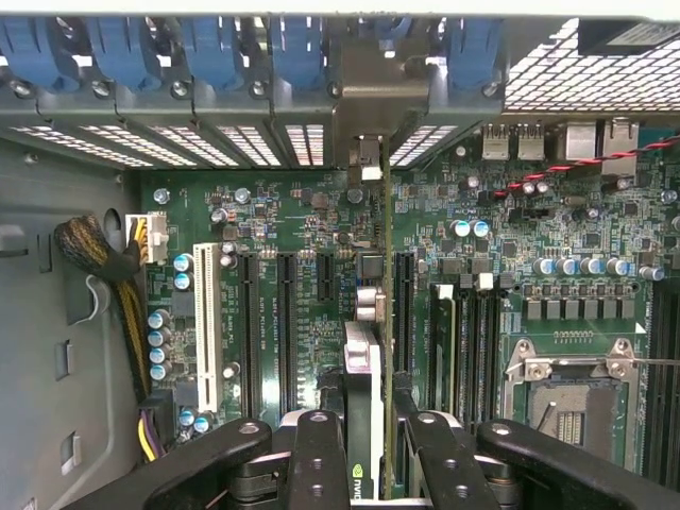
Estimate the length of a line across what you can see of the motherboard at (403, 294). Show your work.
Real size: about 27.5 cm
Endpoints: (147, 278), (650, 310)
Size in the image = sqrt((650 - 147)^2 + (310 - 278)^2) = 504 px
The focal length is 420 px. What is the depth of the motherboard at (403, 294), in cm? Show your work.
Distance from the camera = focal length * real size / size in the image = 420 * 27.5 / 504 = 22.9 cm
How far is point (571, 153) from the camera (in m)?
0.194
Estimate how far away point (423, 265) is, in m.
0.223
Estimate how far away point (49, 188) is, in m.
0.155
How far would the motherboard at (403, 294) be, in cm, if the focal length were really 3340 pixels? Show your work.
Distance from the camera = focal length * real size / size in the image = 3340 * 27.5 / 504 = 182.2 cm
